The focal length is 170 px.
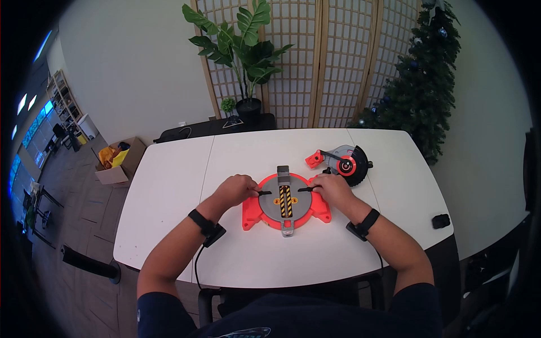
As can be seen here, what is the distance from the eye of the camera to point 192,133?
1.211 meters

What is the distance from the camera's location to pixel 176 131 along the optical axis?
4.166ft

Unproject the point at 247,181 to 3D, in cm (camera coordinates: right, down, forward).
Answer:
(-6.8, 2.3, 43.2)

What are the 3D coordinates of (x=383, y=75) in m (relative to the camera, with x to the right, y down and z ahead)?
(0.887, -0.785, 1.035)

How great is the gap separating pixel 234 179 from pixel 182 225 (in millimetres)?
172

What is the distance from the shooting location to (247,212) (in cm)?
47.3

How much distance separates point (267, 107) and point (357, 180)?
101.3cm

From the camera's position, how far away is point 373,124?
3.458ft

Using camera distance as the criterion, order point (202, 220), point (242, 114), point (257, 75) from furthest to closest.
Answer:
point (242, 114) > point (257, 75) > point (202, 220)

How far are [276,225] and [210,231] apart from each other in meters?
0.182

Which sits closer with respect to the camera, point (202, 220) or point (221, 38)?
point (202, 220)

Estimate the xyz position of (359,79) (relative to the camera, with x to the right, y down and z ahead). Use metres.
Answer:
(0.670, -0.729, 1.105)

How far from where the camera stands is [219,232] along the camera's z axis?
0.389 metres

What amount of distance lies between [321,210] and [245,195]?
21.9 cm

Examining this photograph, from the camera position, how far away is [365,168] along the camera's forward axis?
19.11 inches

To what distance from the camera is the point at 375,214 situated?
35.2cm

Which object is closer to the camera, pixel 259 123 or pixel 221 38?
pixel 221 38

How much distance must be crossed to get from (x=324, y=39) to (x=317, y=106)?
55.5cm

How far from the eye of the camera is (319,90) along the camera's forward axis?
1178mm

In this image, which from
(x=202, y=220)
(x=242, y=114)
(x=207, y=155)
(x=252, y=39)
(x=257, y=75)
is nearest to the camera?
(x=202, y=220)

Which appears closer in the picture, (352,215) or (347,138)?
(352,215)

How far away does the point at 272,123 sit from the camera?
1326 millimetres

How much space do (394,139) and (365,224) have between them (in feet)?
1.999
